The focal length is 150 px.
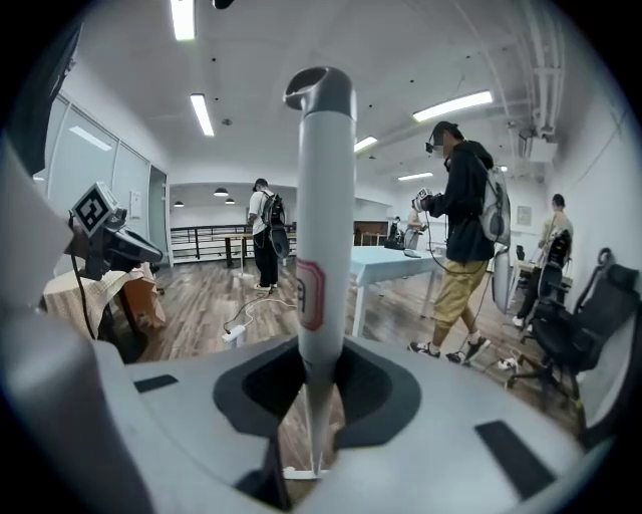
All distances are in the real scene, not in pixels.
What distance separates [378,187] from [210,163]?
224.65 inches

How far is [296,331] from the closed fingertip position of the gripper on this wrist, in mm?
1402

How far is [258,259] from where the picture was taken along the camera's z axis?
6.658 feet

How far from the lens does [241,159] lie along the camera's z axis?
3.21m

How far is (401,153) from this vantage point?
3.64 meters

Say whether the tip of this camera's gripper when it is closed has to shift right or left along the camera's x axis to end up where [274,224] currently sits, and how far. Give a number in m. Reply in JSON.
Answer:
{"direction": "left", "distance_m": 0.645}

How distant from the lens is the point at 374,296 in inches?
84.11

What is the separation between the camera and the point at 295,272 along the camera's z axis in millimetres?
3081

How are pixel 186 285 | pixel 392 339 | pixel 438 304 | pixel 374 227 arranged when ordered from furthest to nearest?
pixel 374 227
pixel 186 285
pixel 392 339
pixel 438 304

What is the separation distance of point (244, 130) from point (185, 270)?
3.63 metres

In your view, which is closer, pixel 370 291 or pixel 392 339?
pixel 392 339

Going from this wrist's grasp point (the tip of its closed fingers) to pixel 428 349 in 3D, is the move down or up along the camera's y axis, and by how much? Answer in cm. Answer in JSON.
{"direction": "down", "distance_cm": 65.2}

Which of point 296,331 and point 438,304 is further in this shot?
point 296,331

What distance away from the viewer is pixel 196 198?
484.7 centimetres

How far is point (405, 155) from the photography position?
3.69 m

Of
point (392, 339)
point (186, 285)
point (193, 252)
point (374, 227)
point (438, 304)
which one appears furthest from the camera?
point (374, 227)

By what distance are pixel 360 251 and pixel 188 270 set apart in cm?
357.5

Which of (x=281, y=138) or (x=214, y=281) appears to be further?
(x=281, y=138)

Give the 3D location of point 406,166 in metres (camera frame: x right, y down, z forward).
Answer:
(2.884, -3.282, 4.358)

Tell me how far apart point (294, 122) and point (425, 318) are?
4.49 m

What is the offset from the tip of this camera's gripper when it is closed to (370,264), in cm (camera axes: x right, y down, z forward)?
(28.7, -3.0, 77.0)

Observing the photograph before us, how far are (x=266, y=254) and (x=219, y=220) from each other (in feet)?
17.94

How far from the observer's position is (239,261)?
3.63 m

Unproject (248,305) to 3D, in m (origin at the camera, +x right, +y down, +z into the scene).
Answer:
(-0.922, 0.552, 1.698)

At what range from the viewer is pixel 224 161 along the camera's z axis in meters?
3.01

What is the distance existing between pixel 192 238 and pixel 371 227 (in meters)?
6.56

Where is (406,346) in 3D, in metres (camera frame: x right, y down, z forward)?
(0.733, 0.761, 1.130)
